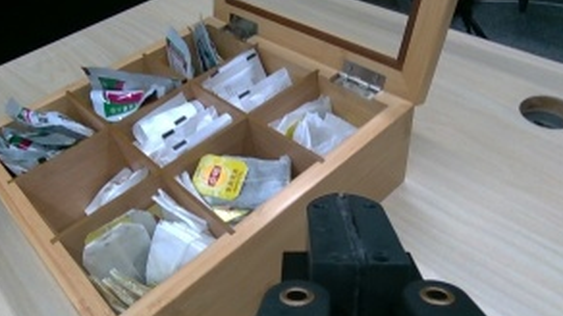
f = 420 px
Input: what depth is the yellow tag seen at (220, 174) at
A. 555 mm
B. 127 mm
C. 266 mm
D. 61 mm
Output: C
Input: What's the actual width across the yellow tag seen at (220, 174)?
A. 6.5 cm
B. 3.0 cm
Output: B
